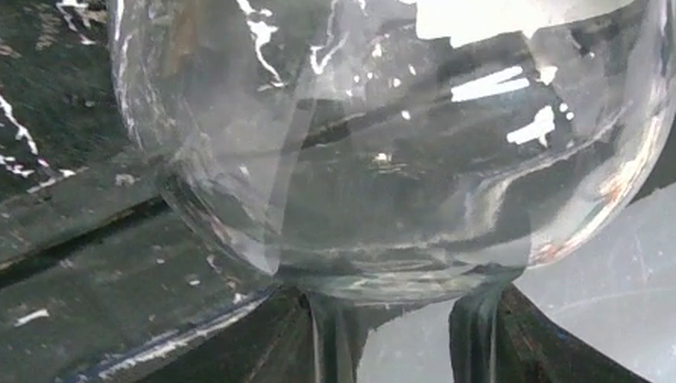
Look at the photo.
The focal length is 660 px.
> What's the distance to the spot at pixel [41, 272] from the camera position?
~27.4 centimetres.
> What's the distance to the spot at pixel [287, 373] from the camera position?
~9.2 centimetres.
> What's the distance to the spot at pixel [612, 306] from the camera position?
~41.7 centimetres.
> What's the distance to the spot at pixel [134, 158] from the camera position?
~25.5 centimetres.
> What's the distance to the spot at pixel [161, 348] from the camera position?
~31.2 centimetres.
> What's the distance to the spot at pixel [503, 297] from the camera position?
~11.5 centimetres.
